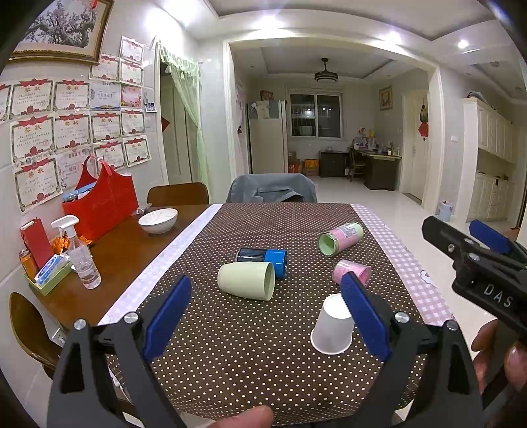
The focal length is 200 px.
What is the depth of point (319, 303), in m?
0.38
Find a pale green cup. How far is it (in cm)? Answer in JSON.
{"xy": [246, 280], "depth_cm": 36.8}
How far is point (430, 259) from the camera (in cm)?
149.9
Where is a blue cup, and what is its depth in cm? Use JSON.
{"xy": [264, 257], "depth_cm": 43.8}
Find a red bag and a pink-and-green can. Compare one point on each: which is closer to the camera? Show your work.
Red bag: pixel (101, 204), depth ≈ 70.4 cm
Pink-and-green can: pixel (341, 233), depth ≈ 51.1 cm
Comparison: 51.1 < 70.4
Closer: pink-and-green can
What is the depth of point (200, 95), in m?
2.12
